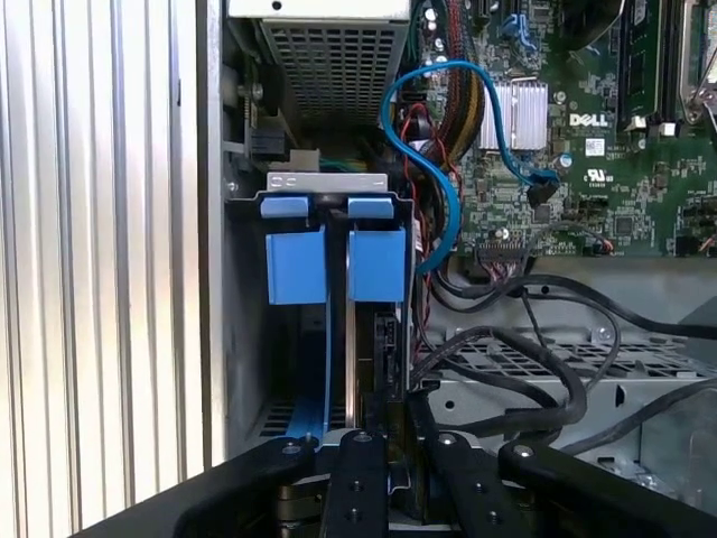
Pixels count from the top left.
As for pixel 77,187 and the disk near 376,269, the farther away is pixel 77,187.
As for pixel 605,76 and pixel 212,94, the farther away is pixel 605,76.
As for pixel 252,113 and pixel 147,519, the farther away is pixel 252,113.
From the lens, pixel 586,179 is about 0.300 m away.
The camera is separated from pixel 29,463 by 0.315 m.
